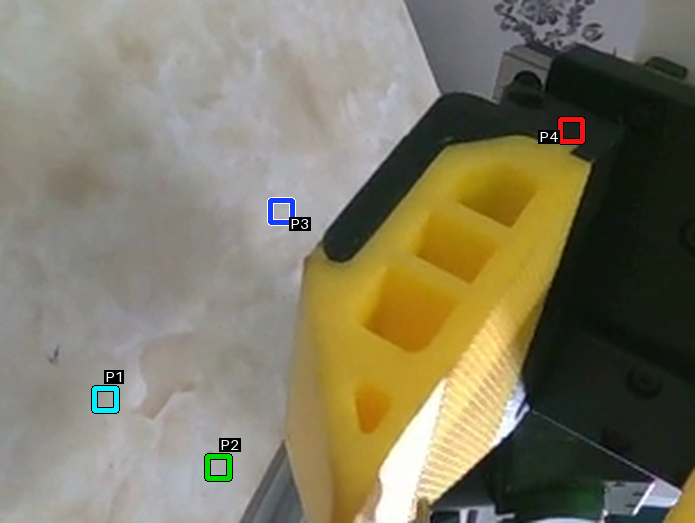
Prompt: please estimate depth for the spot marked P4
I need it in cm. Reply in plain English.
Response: Somewhere near 13.8 cm.

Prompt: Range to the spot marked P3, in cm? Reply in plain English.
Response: Looks like 44.6 cm.

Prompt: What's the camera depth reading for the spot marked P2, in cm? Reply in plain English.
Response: Estimated at 37.3 cm.

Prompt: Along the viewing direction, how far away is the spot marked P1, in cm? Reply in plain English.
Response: The camera is 32.7 cm from the spot marked P1.

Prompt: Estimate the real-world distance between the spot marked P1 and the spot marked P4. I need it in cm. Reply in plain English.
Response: It comes to 23.6 cm.

